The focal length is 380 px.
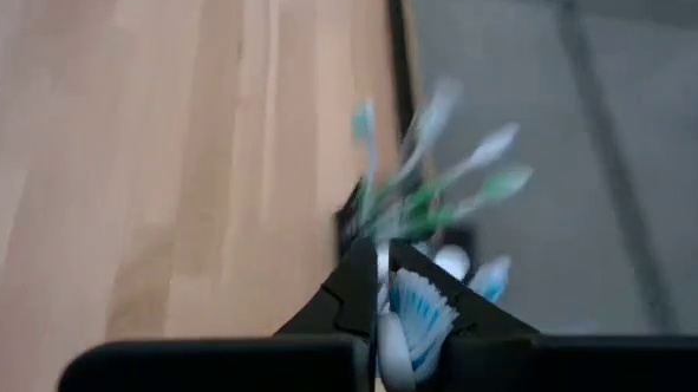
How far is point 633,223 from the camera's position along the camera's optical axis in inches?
62.86

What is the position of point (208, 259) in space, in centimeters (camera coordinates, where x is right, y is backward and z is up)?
(-13.9, -37.8, -6.2)

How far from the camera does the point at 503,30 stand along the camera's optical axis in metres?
1.833

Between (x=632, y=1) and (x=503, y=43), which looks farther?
(x=632, y=1)

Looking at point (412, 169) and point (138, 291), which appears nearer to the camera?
point (138, 291)

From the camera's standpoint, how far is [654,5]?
2153mm

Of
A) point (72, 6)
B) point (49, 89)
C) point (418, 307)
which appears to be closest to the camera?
point (418, 307)

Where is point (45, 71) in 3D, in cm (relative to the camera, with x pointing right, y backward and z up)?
(-32.7, -40.6, 13.4)

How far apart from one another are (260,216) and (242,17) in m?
0.267

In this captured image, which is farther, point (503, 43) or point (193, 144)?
point (503, 43)

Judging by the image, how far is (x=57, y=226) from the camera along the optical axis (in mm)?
359

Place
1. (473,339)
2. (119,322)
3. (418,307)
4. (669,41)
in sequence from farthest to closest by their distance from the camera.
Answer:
(669,41)
(119,322)
(418,307)
(473,339)

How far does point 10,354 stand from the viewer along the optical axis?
320 mm

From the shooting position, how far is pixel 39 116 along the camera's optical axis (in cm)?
38.9

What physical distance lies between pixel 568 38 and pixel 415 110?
1.888 metres

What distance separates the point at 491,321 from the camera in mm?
63

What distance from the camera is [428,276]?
0.080 metres

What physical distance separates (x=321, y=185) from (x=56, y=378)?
292 mm

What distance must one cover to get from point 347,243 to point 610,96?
1983mm

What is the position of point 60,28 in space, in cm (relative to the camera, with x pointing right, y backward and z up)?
(-32.6, -42.6, 18.9)

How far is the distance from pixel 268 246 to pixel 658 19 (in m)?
2.718

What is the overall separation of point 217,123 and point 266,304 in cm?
20.6

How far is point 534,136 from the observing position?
1.643 m
